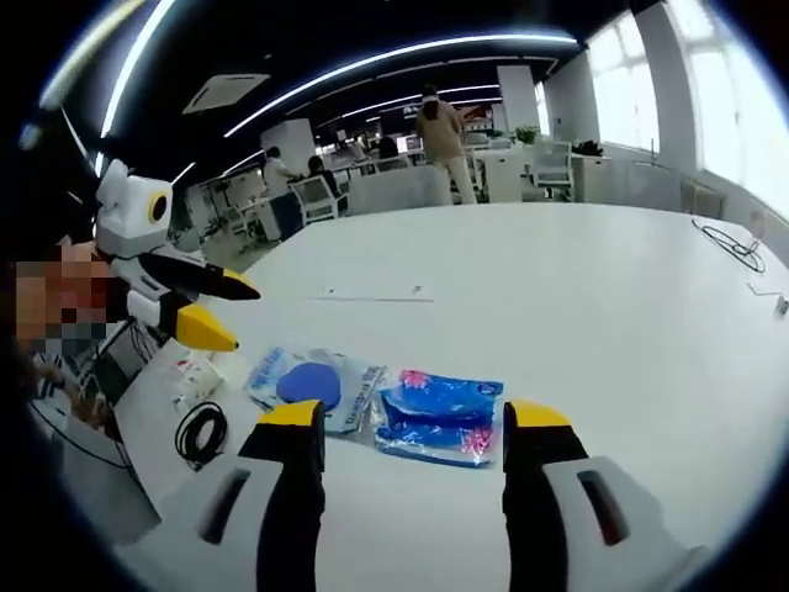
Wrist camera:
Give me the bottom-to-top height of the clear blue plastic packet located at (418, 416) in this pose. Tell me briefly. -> Its top is 3.6 cm up.
